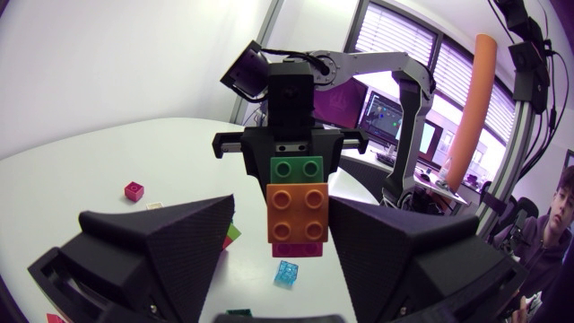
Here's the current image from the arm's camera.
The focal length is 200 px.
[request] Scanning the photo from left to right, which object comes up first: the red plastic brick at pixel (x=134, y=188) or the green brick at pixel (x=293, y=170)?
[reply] The red plastic brick.
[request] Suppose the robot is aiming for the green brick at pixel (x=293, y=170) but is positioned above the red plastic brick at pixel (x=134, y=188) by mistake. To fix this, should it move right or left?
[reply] Right.
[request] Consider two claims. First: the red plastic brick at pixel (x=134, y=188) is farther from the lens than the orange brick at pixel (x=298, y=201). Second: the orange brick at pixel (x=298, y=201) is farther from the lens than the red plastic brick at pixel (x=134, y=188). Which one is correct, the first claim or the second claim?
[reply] The first claim.
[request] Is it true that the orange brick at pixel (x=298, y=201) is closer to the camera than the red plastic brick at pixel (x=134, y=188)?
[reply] Yes.
